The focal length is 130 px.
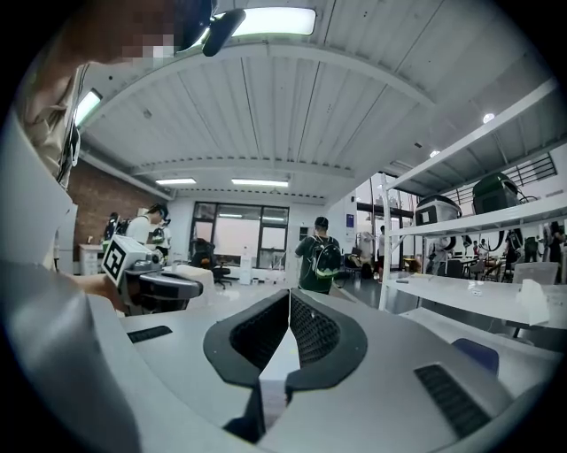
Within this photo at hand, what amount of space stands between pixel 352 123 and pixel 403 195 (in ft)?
20.134

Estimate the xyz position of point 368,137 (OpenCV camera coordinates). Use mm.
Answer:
(1216, -1356, 1663)

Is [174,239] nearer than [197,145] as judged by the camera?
No

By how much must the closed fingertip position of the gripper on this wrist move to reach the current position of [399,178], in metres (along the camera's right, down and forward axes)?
(0.934, -0.452, 0.799)

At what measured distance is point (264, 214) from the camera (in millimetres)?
4692

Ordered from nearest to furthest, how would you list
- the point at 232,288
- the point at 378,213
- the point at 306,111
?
the point at 306,111, the point at 232,288, the point at 378,213

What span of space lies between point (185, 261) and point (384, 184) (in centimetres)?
567.4

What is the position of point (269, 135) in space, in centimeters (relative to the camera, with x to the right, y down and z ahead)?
(-30.5, -143.4, 189.0)

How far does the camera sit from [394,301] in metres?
2.030

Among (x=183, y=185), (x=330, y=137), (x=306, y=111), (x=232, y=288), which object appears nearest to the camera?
(x=306, y=111)

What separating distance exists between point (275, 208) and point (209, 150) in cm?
287.2

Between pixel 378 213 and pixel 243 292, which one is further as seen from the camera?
pixel 378 213

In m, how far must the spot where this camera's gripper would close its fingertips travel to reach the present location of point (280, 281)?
4.261

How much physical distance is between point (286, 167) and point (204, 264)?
3458 mm

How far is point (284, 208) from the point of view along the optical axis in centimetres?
476.1

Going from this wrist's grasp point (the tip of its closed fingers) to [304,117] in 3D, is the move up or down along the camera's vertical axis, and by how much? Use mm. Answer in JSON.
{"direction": "up", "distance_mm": 1506}

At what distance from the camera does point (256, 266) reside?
4418mm

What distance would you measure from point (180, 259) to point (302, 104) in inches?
218.14

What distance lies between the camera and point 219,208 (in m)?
4.623

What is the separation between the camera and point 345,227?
14.765 ft

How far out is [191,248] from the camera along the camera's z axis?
4.298 m

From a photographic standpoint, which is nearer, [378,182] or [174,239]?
[174,239]

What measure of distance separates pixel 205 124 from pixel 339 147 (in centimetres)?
219.1

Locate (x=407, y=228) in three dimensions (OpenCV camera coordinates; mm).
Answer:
(899, 24, 815)

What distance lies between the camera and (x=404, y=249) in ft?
16.054

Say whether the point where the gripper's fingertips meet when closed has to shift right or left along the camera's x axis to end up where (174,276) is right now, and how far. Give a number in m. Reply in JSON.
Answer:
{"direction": "left", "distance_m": 0.211}

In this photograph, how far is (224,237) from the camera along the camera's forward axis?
4492 mm
